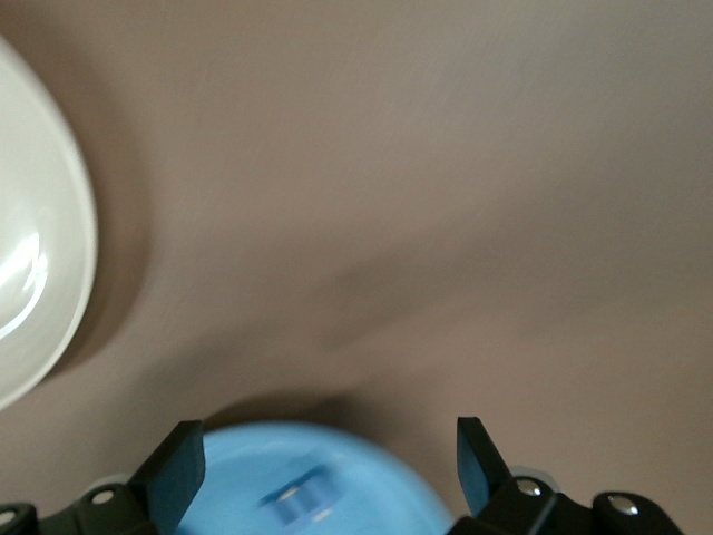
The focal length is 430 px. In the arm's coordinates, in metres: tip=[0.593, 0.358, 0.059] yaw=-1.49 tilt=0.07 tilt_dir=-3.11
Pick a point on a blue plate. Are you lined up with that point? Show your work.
Blue plate: pixel (279, 478)
Going straight down, the gripper lands at: (337, 359)
Offset right in the image ≈ -0.032 m
Offset up in the image ≈ -0.066 m
Image right, in the arm's axes = (cos(yaw), sin(yaw)) = (cos(-1.49), sin(-1.49)) = (0.081, -0.997)
Image up, in the arm's axes = (-sin(yaw), cos(yaw)) = (0.997, 0.081)
Move = offset right * image right + offset up * image up = -0.032 * (0.081, -0.997) + (-0.066) * (0.997, 0.081) = (-0.068, 0.027) m
Target = tip + move = (0.593, 0.358) + (-0.068, 0.027) = (0.525, 0.385) m
Distance to move = sqrt((-0.068)^2 + 0.027^2) = 0.073 m
Lined up (within 0.02 m)? 0.073 >= 0.02, so no
